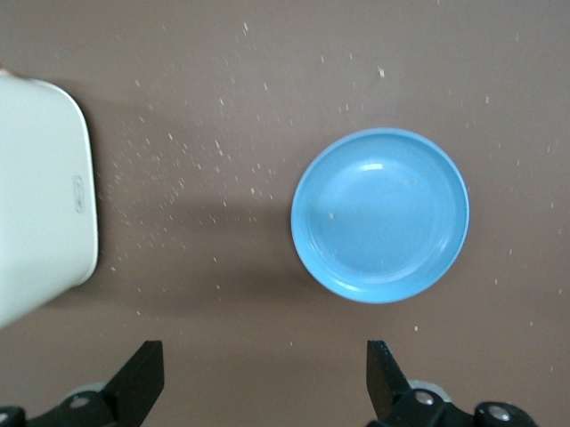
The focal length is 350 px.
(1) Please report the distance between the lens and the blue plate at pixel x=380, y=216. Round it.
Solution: 40cm
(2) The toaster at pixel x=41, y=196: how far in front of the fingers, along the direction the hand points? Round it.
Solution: 15cm
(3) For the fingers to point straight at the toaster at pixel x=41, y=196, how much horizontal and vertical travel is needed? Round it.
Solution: 21cm left, 7cm up
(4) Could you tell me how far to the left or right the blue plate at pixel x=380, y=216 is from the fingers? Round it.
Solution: 12cm right
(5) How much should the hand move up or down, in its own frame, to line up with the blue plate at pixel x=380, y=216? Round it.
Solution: 4cm up
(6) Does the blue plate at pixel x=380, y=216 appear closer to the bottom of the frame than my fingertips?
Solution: no
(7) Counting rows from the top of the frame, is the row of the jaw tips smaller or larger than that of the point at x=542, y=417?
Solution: smaller
